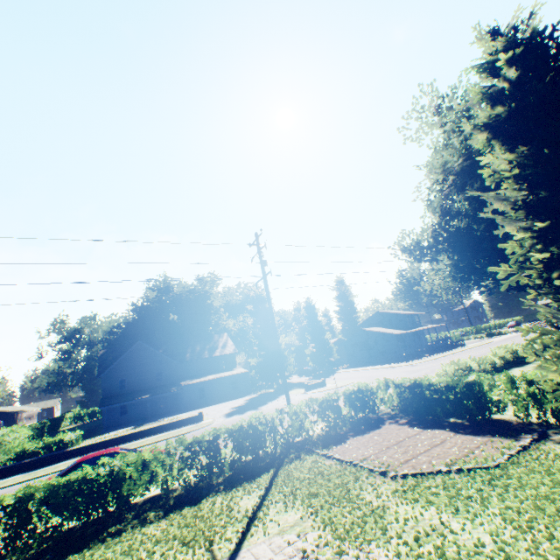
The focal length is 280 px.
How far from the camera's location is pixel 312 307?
60.8 m

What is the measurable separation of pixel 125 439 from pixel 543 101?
1218 inches

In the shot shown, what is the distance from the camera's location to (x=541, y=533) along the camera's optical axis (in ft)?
17.0

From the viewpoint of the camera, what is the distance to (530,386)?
9906mm

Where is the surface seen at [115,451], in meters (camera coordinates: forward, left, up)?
(12.95, 7.59, -7.95)

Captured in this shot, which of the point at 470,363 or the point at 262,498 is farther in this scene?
the point at 470,363

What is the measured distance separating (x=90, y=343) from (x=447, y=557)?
284ft

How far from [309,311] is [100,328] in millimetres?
56939

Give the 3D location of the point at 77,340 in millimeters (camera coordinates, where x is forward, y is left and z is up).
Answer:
(75125, 54348, -16316)

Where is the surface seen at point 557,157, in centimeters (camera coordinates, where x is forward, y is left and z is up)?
(721, -715, 314)

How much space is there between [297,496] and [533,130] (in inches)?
486

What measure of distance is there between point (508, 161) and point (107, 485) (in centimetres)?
1618

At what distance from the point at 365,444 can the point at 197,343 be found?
43.4 meters

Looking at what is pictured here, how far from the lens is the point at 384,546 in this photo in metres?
5.75

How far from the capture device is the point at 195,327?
58500 mm

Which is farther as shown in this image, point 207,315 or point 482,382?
point 207,315

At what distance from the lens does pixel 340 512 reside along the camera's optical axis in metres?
7.23

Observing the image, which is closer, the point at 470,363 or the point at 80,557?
the point at 80,557

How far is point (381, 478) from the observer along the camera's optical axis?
8.62 meters

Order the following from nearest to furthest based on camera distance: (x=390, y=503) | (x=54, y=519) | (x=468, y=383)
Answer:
(x=390, y=503) → (x=54, y=519) → (x=468, y=383)

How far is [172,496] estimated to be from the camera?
10445 mm

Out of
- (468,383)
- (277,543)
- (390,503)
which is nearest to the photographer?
(277,543)

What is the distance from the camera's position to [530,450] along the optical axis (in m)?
8.32
